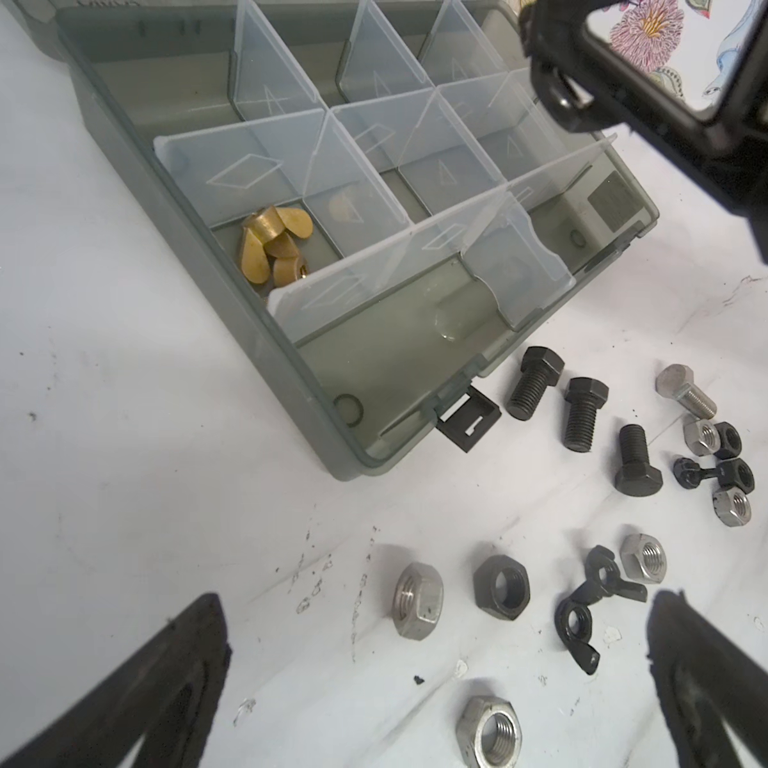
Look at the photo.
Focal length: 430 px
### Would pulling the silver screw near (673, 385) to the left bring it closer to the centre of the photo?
yes

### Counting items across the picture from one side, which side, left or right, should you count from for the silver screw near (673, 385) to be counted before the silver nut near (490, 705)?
right

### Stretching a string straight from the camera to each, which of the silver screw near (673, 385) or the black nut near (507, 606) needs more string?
the silver screw

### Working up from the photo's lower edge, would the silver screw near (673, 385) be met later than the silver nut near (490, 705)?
yes

